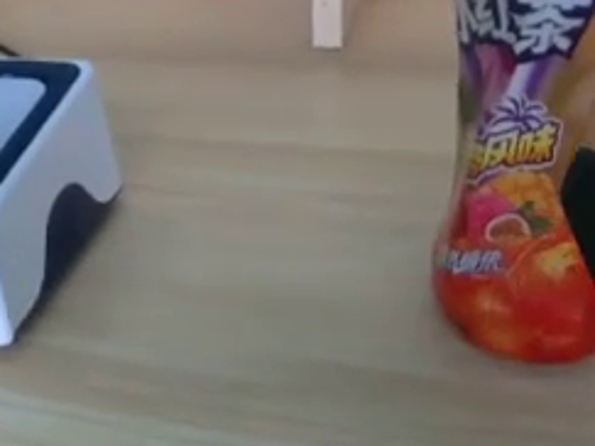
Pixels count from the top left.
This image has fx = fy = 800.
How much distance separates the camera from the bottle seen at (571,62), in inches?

8.6 inches

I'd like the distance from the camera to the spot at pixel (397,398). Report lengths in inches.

10.8 inches

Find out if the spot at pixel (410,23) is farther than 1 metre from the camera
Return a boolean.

False

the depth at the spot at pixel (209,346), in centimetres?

29.7 centimetres

